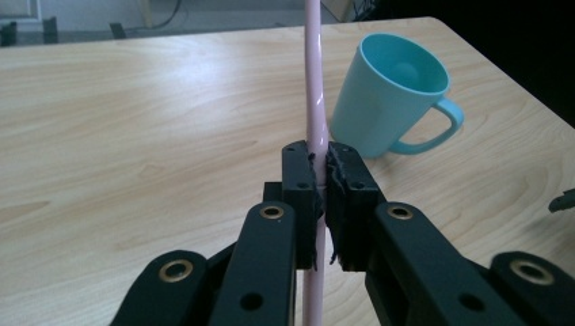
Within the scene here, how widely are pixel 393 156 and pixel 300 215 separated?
282mm

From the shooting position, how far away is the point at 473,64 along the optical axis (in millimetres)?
526

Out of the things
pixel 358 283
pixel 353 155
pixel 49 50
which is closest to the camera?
pixel 353 155

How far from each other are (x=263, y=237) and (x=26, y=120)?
0.295m

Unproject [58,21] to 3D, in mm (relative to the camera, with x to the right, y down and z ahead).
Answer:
(-1014, -630, 1295)

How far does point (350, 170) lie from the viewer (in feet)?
0.289

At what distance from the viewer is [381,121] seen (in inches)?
10.49

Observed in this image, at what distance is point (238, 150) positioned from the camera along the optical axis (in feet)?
0.944

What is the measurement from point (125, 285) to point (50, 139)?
146 millimetres

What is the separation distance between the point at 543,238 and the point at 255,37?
423 mm

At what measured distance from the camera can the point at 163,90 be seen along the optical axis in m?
0.311

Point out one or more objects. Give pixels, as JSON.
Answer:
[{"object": "handle", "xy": [316, 102]}]

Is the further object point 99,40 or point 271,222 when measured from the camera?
point 99,40

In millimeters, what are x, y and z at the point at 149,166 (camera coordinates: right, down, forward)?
(-120, 3, 255)

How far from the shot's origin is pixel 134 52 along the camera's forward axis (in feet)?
1.101

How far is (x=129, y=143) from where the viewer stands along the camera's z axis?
26.3cm

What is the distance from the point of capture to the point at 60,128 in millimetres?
256

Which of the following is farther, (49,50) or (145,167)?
(49,50)
